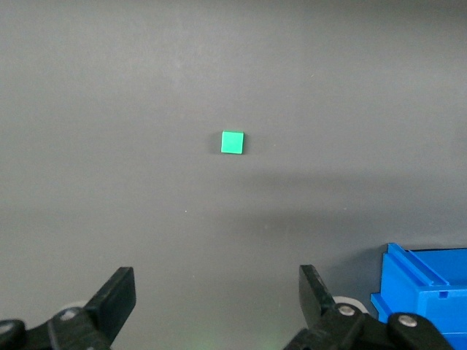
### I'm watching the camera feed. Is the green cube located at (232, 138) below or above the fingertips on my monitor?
above

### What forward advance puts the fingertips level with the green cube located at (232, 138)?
338 millimetres

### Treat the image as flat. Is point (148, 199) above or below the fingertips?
above

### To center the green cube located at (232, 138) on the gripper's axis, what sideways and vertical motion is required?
right: 4 millimetres, then up: 101 millimetres

